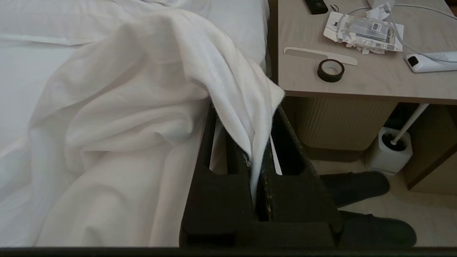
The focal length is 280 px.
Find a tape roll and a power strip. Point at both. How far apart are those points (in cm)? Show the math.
Tape roll: pixel (332, 68), depth ≈ 64.1 cm
Power strip: pixel (423, 64), depth ≈ 61.7 cm
Difference in the image plane ≈ 19.6 cm
Depth difference = 64.1 - 61.7 = 2.4 cm
Total distance = sqrt(difference in the image plane^2 + depth difference^2) = sqrt(19.6^2 + 2.4^2) = 19.7 cm
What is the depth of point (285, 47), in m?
0.71
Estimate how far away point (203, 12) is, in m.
0.65
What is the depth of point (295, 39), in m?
0.72
